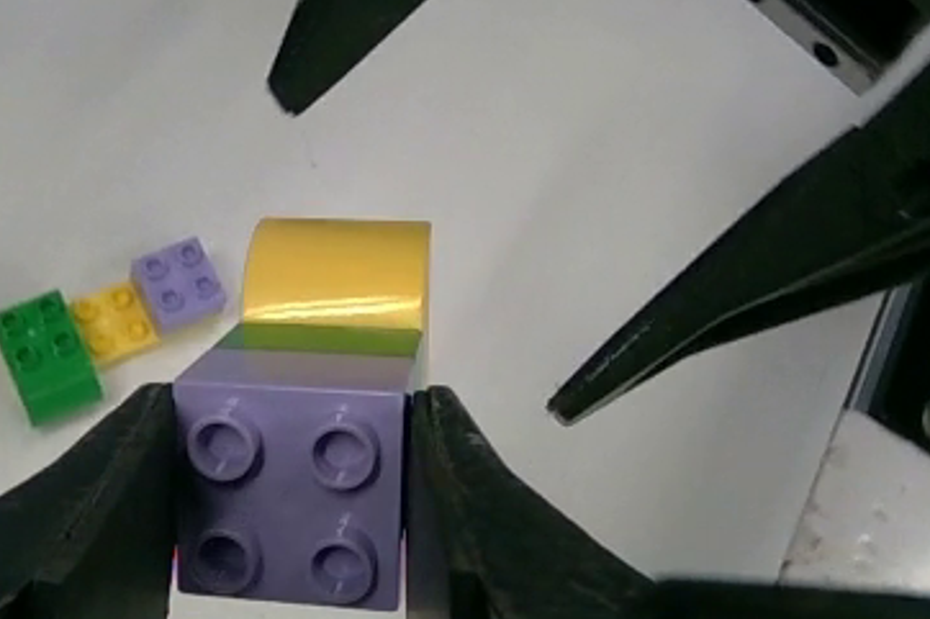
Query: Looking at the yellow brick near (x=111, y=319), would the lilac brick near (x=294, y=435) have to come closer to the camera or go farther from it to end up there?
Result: farther
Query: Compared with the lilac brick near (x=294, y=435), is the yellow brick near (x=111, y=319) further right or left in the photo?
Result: left
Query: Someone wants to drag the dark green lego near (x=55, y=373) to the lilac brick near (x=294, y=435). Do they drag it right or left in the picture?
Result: right
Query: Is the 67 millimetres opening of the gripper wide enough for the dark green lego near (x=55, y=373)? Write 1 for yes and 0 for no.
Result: 1
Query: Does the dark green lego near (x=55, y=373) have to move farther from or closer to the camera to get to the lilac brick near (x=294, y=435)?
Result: closer
